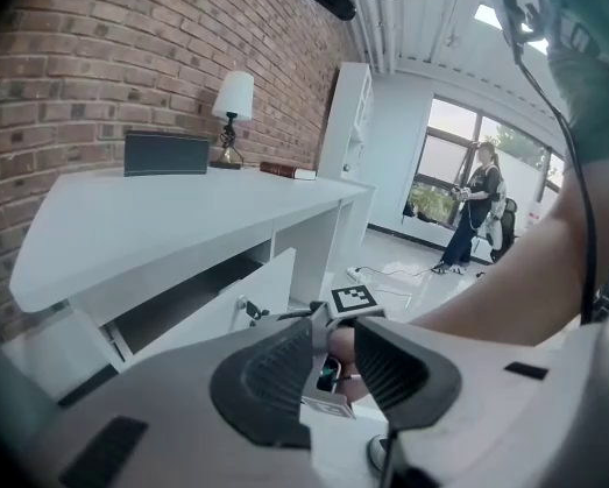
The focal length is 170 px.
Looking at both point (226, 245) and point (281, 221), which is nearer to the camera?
point (226, 245)

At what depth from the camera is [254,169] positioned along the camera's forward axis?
78.4 cm

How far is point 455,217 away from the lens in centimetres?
239.6

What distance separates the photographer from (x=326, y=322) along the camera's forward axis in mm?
195

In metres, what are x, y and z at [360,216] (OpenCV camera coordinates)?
(0.534, -0.267, 1.607)

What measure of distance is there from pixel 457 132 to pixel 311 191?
3.283m

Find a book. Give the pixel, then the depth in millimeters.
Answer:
(291, 171), 670 millimeters

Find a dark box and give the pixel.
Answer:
(167,153)

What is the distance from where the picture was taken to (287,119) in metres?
1.030

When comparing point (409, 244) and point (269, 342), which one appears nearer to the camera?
point (269, 342)

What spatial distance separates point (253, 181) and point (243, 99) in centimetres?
36.1

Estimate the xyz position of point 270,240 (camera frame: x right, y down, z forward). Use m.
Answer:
(-0.070, -0.007, 0.366)

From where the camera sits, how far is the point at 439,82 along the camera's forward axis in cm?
156.6

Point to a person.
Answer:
(474, 211)

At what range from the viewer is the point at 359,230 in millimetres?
1657

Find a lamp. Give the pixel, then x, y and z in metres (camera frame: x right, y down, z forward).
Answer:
[233,106], at (-0.272, -0.481, 0.513)

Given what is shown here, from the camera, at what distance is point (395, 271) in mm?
1661

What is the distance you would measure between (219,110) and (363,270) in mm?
1581

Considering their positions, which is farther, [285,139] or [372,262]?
[372,262]

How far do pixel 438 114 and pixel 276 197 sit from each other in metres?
3.361

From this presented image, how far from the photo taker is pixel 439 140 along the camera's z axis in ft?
6.827
